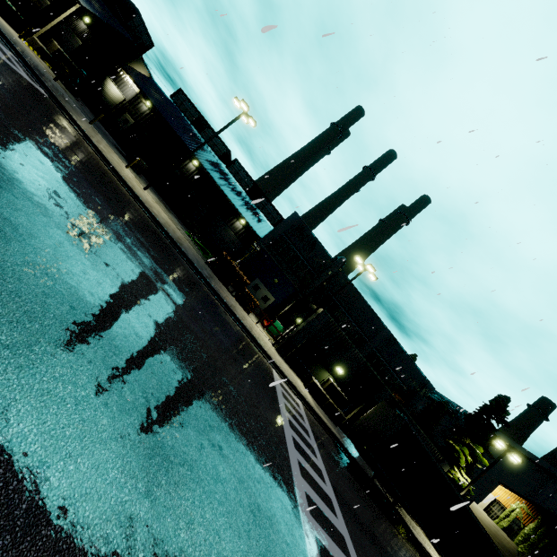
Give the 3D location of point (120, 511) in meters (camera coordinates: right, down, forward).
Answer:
(-1.76, 2.59, 3.21)

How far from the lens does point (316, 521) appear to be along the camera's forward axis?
7.53 meters

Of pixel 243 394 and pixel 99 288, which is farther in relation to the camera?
pixel 243 394

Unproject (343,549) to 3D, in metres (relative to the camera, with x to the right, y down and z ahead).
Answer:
(1.75, 7.29, 7.83)

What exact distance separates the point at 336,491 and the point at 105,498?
1054 cm

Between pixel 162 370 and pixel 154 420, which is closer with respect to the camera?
pixel 154 420

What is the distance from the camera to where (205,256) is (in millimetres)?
26593

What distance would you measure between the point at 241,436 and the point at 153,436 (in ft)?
10.7

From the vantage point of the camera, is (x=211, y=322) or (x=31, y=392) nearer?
(x=31, y=392)

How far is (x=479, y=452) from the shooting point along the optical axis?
25998 millimetres

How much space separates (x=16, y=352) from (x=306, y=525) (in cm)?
715

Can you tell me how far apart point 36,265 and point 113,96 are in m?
39.3

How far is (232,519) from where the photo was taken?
187 inches

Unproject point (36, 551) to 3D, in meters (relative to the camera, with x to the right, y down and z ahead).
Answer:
(-1.99, 2.23, 2.37)

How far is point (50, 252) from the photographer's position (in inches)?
218

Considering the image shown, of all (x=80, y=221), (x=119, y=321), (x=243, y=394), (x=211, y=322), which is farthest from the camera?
(x=211, y=322)

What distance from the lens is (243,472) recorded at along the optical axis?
20.0 ft

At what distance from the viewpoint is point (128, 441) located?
399 cm

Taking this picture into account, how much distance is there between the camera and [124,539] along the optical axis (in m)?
3.03

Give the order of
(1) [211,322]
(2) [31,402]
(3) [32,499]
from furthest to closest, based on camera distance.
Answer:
(1) [211,322]
(2) [31,402]
(3) [32,499]

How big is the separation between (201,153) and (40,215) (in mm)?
29914

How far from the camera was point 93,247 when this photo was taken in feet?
24.3

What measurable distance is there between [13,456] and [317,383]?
820 inches
